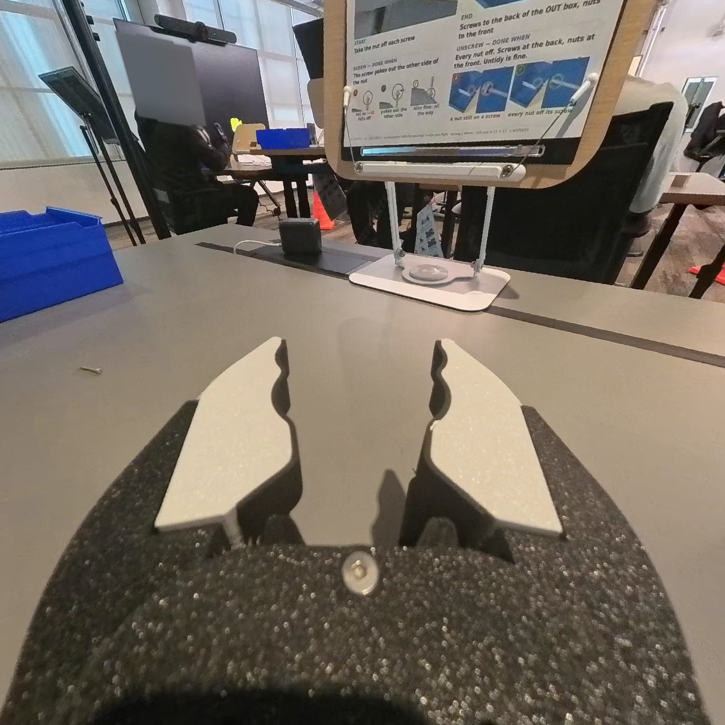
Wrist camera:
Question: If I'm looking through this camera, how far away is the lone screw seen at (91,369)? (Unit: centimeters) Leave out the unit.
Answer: 32.0

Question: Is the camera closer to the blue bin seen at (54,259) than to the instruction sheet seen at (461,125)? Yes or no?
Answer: No

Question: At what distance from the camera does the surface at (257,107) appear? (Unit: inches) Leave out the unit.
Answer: 163.1

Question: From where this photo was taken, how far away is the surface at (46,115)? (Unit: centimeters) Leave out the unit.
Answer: 350.0

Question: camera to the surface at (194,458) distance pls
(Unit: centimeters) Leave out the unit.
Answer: 7.2

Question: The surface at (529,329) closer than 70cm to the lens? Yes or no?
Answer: Yes

